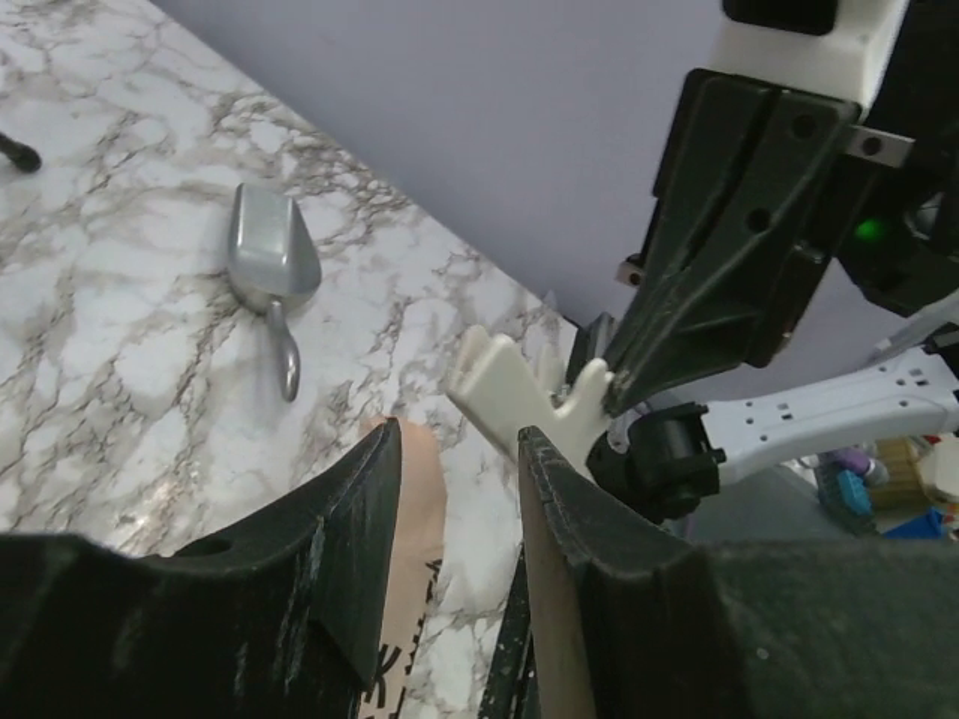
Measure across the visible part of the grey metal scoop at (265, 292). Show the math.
True size: about 6.4 cm
Opposite edges: (234, 292), (313, 292)
Size in pixels = 313 - 234 = 79 px
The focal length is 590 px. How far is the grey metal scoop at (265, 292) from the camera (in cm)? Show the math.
Depth = focal length * true size / size in pixels = 590 * 6.4 / 79 = 47.8 cm
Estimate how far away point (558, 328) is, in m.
0.755
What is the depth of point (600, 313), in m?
0.827
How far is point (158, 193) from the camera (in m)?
0.514
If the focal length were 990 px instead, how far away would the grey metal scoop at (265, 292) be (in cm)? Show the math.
Depth = focal length * true size / size in pixels = 990 * 6.4 / 79 = 80.2 cm
